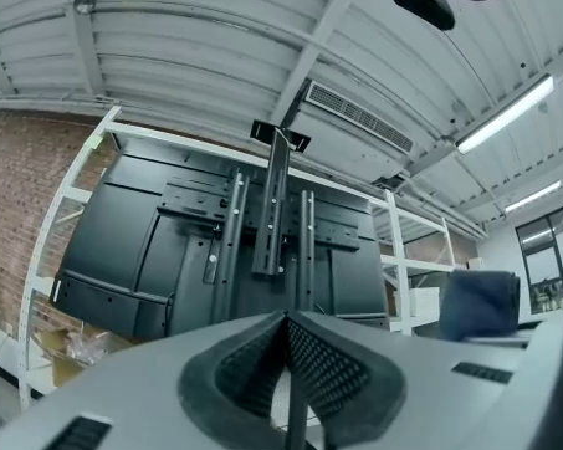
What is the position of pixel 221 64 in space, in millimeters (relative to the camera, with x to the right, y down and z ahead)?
(-543, -1455, 1335)

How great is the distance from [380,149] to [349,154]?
331mm

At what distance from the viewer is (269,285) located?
1.751 ft

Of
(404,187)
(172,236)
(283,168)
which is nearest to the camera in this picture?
(172,236)

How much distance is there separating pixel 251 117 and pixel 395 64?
150.3 centimetres

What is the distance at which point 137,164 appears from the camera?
58.1 centimetres

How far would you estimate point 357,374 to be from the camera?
54 millimetres

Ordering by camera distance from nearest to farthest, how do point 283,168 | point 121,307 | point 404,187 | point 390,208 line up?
point 121,307 < point 283,168 < point 390,208 < point 404,187

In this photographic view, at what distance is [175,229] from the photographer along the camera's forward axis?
21.32 inches

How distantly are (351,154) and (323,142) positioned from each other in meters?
0.331

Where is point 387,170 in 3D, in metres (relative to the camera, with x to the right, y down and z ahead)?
(1.204, -0.612, 1.926)

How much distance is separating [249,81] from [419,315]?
2.431 meters

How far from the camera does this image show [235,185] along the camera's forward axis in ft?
1.697

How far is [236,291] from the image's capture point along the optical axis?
1.635 feet

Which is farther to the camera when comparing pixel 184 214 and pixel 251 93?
pixel 251 93

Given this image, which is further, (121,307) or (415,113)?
(415,113)

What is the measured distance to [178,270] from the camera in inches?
19.47

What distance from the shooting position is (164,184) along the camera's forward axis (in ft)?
1.929

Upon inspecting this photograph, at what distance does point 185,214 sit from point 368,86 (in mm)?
1876

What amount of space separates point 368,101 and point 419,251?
186.8 cm

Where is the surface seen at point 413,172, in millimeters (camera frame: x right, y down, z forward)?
(1728, -684, 2114)

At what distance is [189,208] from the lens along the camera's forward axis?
497 millimetres

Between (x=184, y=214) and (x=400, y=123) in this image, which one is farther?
(x=400, y=123)
